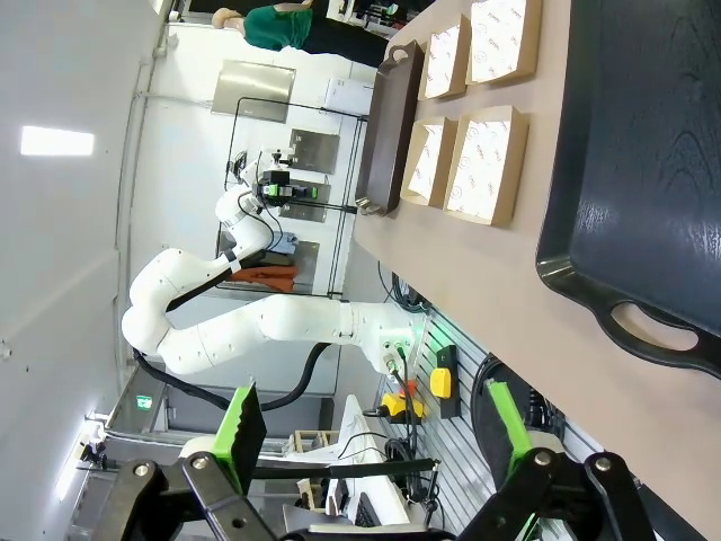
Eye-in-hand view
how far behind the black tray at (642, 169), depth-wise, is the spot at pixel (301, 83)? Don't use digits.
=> three hundred sixty-eight centimetres
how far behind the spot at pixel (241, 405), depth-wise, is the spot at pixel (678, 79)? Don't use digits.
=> ten centimetres
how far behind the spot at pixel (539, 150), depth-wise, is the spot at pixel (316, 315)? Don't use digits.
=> fifty-five centimetres
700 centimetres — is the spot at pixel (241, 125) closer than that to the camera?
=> yes
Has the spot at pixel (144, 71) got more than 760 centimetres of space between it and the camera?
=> no
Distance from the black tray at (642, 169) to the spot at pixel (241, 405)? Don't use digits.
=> thirty-three centimetres
